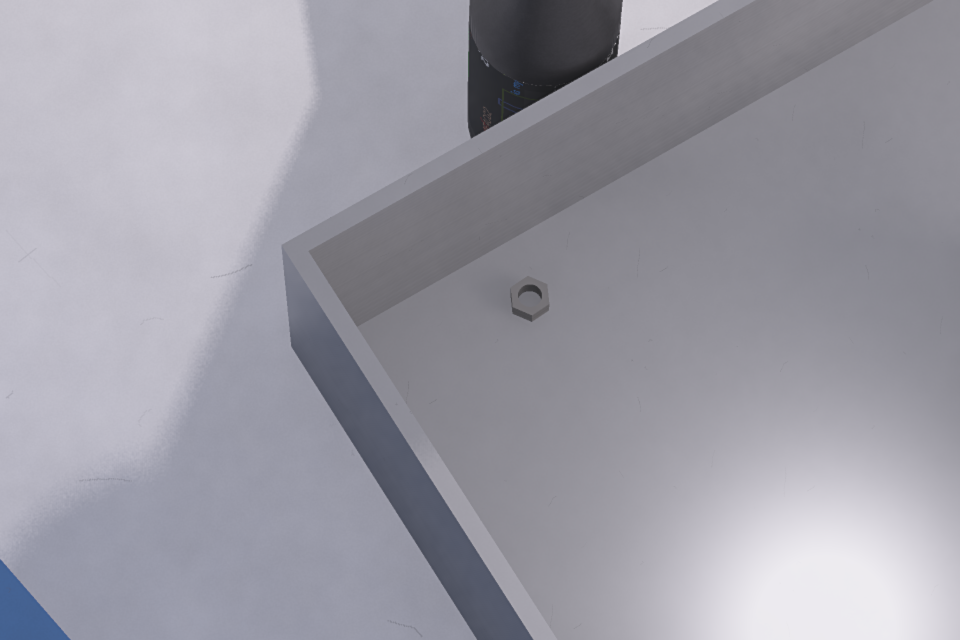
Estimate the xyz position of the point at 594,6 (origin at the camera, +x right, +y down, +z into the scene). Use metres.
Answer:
(0.047, -0.129, 1.685)

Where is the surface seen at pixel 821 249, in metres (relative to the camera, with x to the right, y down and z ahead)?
(0.150, -0.031, 1.800)

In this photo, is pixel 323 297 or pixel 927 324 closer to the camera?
pixel 323 297

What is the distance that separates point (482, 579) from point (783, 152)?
0.912ft

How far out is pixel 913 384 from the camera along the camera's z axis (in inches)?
70.01

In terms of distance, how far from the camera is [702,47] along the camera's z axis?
5.664ft

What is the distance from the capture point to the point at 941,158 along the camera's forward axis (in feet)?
5.958

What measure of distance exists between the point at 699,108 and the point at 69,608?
34.9 centimetres

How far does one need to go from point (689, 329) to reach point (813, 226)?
7.4 cm

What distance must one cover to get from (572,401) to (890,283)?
0.493 ft

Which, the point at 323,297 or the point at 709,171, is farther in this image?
the point at 709,171

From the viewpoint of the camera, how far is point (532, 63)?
5.556 ft

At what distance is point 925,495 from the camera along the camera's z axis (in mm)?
1761

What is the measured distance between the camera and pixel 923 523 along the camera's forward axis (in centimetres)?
175.6

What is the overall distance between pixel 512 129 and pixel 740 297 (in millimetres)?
158

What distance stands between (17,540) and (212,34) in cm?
25.0

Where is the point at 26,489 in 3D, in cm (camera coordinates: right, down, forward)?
(-19.5, 7.3, 176.1)

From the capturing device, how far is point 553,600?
174.3cm

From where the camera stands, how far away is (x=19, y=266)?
5.895ft

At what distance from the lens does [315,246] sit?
167.3cm
